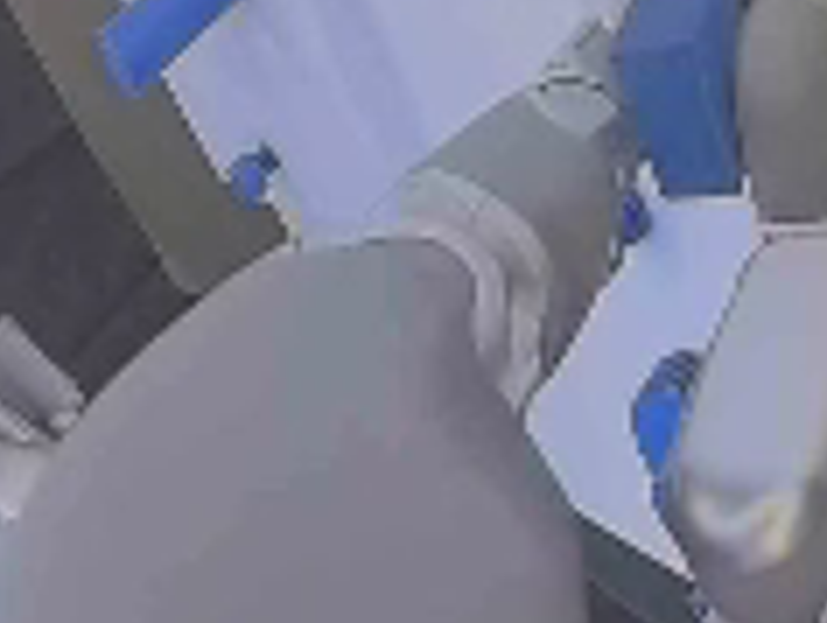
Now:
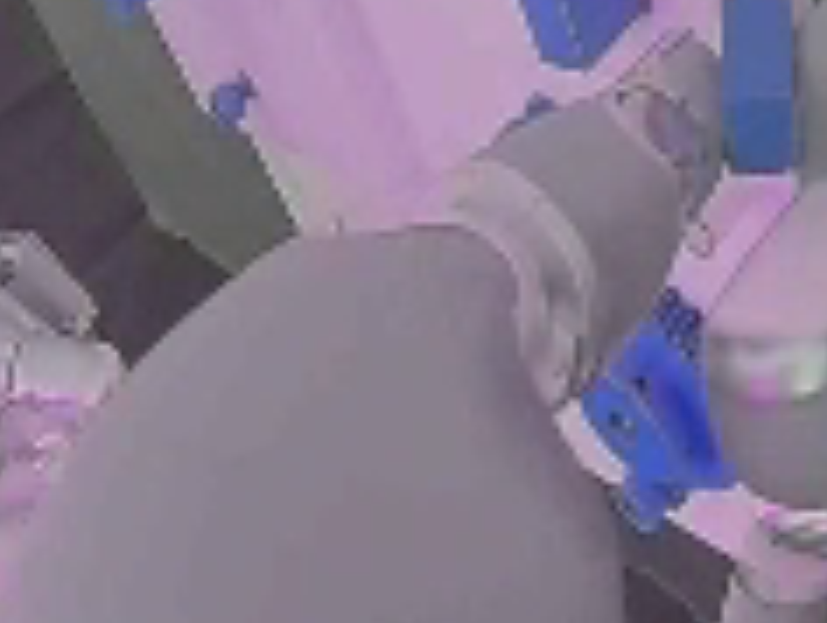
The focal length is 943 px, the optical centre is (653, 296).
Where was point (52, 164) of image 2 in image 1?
[57, 232]
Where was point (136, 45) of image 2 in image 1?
[150, 117]
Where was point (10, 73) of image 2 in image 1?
[21, 133]
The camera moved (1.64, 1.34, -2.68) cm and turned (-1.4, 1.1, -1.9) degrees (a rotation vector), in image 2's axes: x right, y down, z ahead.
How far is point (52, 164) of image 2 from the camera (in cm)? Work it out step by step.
In image 1: (57, 232)
Lens distortion: too large to triangulate
Estimated depth ≈ 104.0 cm
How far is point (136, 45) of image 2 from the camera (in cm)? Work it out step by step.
In image 1: (150, 117)
Lens distortion: too large to triangulate
Estimated depth ≈ 46.0 cm
